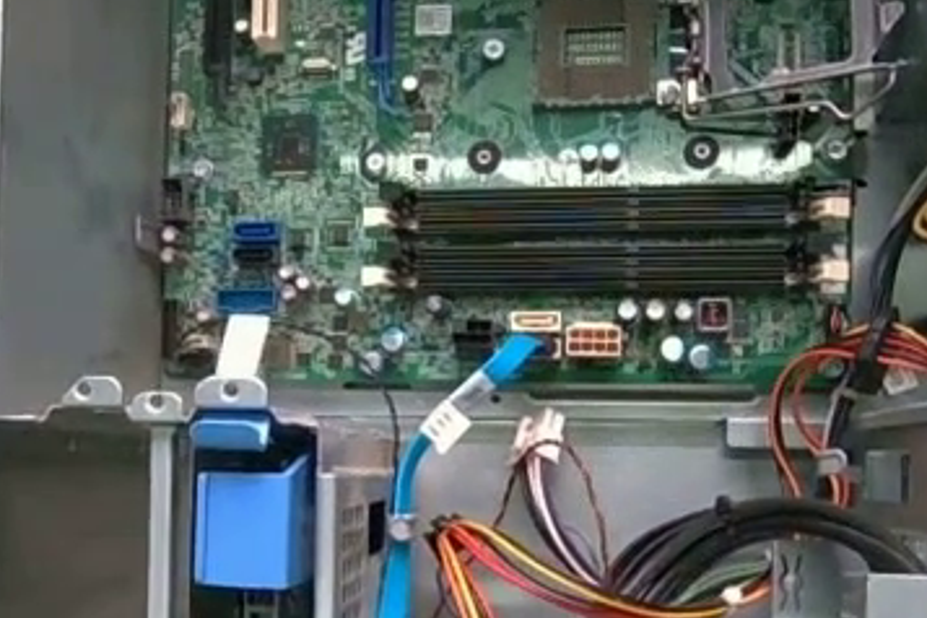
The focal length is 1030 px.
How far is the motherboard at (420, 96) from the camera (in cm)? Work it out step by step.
True size: about 24.1 cm
Edges: (172, 93), (847, 103)
Size in pixels = sqrt((847 - 172)^2 + (103 - 93)^2) = 675 px
Depth = focal length * true size / size in pixels = 1030 * 24.1 / 675 = 36.8 cm
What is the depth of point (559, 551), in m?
0.342
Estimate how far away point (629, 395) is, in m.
0.368
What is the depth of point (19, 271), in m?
0.302
